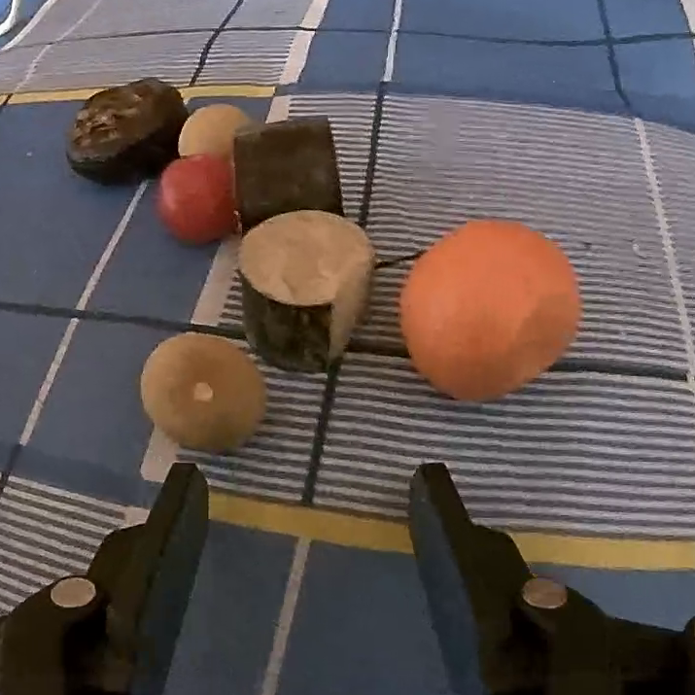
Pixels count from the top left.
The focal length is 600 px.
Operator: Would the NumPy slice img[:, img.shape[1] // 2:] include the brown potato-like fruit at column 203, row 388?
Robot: no
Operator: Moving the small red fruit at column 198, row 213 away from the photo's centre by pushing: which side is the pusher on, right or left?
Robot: right
